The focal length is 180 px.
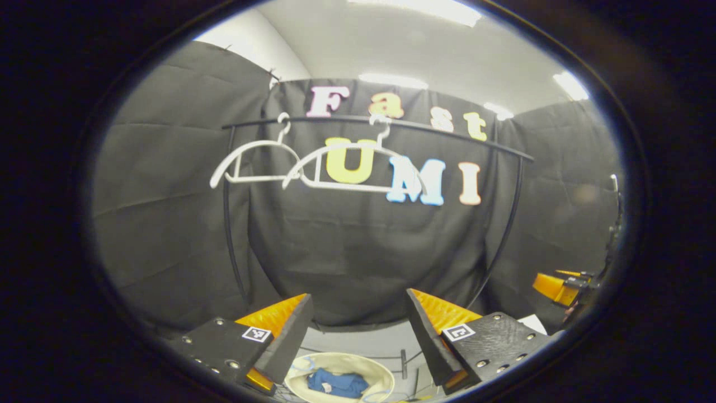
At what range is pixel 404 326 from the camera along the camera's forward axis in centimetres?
107.9

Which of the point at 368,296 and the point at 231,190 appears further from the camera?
the point at 368,296

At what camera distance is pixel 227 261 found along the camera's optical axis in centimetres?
79.4

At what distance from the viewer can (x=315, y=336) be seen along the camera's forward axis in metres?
0.88

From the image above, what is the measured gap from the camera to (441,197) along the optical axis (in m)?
1.01

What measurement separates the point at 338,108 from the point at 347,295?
1.38 meters

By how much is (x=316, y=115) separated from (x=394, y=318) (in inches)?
68.12

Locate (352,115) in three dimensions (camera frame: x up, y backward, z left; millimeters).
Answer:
(654, -1032, 29)

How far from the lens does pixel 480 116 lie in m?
0.93

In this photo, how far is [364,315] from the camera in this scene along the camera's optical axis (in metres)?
1.04

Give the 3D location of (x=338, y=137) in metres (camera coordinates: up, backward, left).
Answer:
(0.473, -1.051, 0.120)

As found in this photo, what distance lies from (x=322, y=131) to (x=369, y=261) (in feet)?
3.15

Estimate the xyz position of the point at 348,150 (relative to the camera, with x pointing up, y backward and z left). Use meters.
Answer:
(0.374, -1.059, 0.052)

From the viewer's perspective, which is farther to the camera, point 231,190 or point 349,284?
point 349,284

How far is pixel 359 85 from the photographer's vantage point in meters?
0.98

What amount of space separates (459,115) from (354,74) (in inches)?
97.85

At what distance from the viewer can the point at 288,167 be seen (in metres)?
1.02

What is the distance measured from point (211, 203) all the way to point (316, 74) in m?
3.15

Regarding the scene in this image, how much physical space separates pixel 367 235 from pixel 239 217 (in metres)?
0.78

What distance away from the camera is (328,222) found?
3.326 feet
